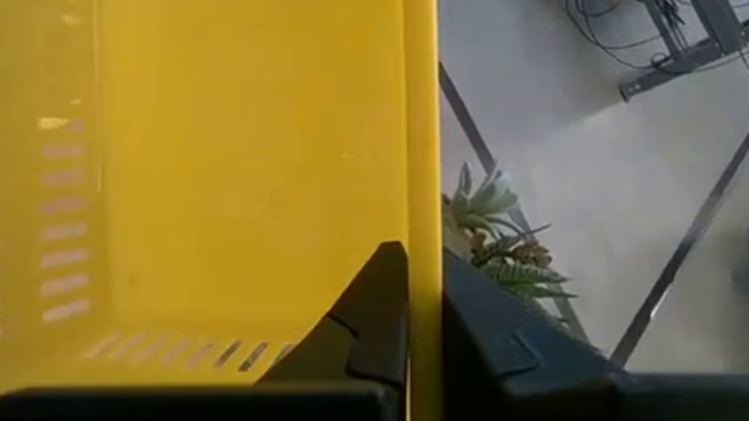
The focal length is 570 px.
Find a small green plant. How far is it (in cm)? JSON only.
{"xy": [491, 241], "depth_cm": 35.6}
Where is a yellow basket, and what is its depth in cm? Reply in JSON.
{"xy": [142, 44], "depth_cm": 18.0}
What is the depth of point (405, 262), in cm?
9.5
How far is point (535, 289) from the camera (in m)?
0.335
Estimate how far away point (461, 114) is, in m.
2.137
